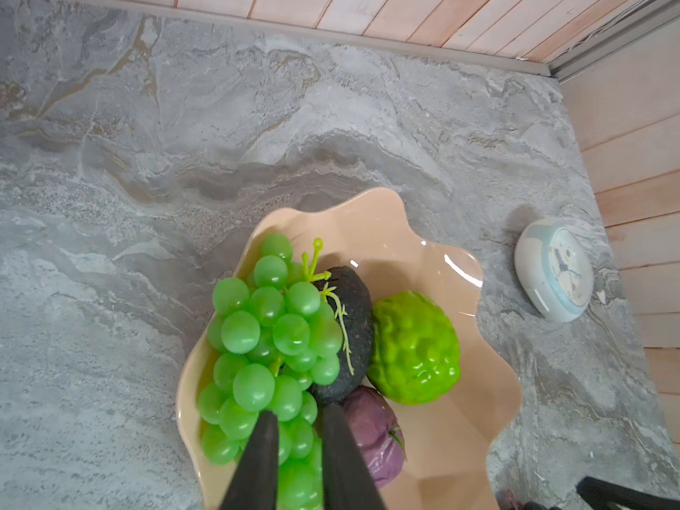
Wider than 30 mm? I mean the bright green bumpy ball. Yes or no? Yes
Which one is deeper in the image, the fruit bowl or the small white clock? The small white clock
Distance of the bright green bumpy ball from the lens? 231 mm
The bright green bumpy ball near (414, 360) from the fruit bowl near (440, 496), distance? 108 mm
